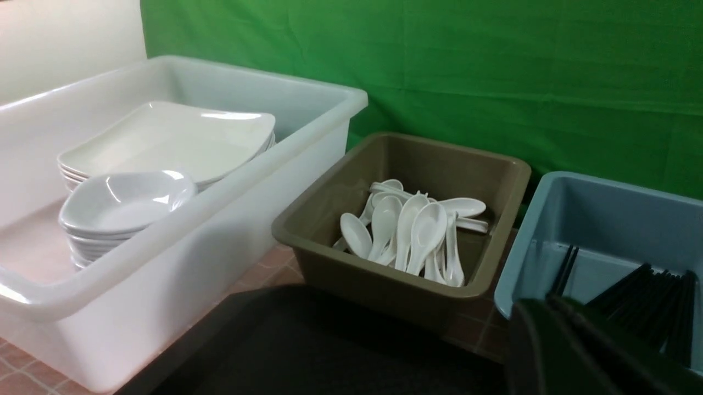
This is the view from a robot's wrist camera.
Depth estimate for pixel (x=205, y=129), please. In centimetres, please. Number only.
77.2
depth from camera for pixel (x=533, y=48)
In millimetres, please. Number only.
601
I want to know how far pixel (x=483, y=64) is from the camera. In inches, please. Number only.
25.1
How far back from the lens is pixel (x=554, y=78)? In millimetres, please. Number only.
604
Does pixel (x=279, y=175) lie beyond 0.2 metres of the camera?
Yes.
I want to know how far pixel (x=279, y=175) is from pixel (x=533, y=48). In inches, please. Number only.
13.4
